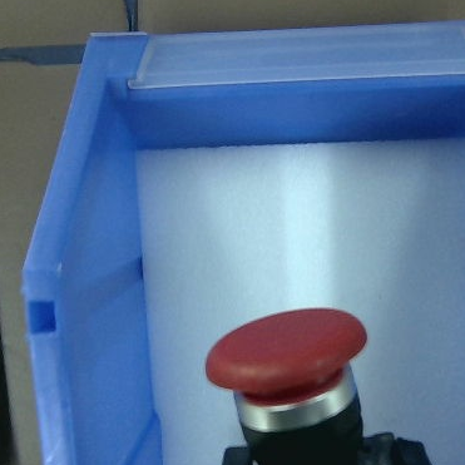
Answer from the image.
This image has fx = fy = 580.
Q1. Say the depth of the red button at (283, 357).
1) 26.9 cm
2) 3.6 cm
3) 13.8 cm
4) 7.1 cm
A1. 3

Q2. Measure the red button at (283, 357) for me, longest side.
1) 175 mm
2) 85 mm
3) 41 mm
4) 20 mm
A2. 3

